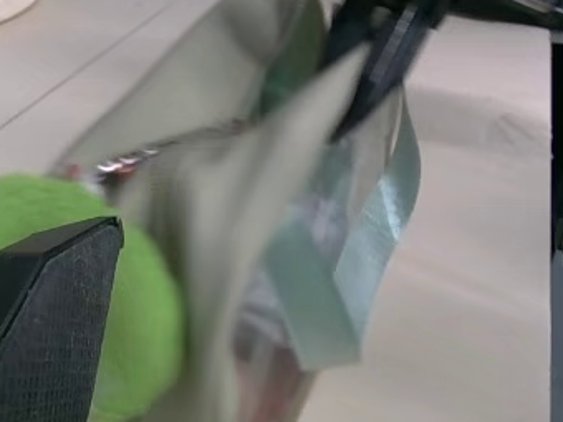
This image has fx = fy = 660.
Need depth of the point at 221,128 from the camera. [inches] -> The point at 221,128 sits about 9 in away.
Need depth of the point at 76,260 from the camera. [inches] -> The point at 76,260 sits about 3 in away.
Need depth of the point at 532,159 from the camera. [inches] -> The point at 532,159 sits about 21 in away.
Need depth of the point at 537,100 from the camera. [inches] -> The point at 537,100 sits about 24 in away.
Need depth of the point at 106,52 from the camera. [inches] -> The point at 106,52 sits about 22 in away.
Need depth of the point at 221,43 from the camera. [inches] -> The point at 221,43 sits about 10 in away.
